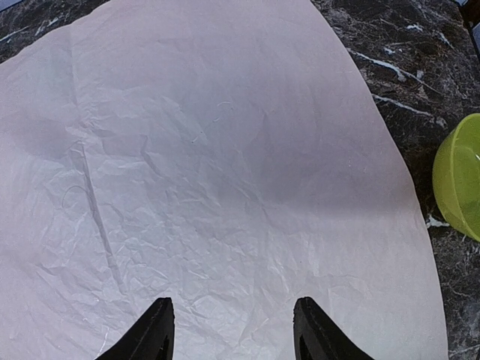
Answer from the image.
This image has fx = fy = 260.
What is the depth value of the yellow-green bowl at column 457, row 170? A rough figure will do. 17cm.
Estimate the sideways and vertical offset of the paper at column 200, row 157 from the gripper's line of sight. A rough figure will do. 3cm left and 1cm up.
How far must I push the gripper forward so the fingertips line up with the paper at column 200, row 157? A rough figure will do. 13cm.
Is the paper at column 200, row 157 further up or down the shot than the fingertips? Up.
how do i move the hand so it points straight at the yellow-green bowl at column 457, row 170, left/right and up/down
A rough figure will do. 20cm right and 2cm up.
